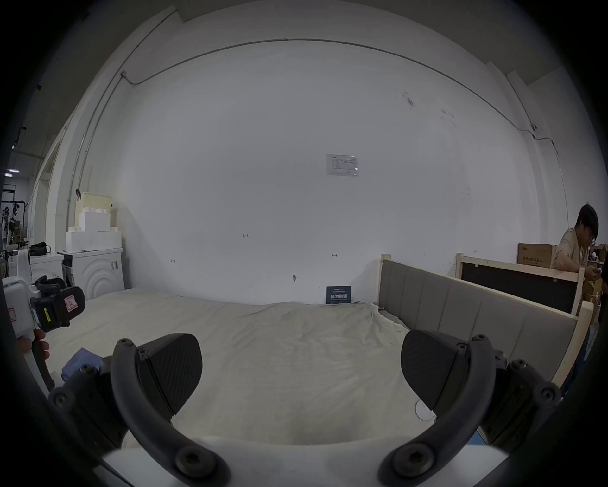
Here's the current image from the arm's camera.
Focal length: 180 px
Question: Compute the depth of point <295, 125> in camera coordinates.
Answer: 117.3 cm

Question: Distance from point <169, 269> to point <198, 108>?
Answer: 144.0 cm

Question: Which has the larger depth value, point <180, 289> or point <289, 360>?
Answer: point <180, 289>

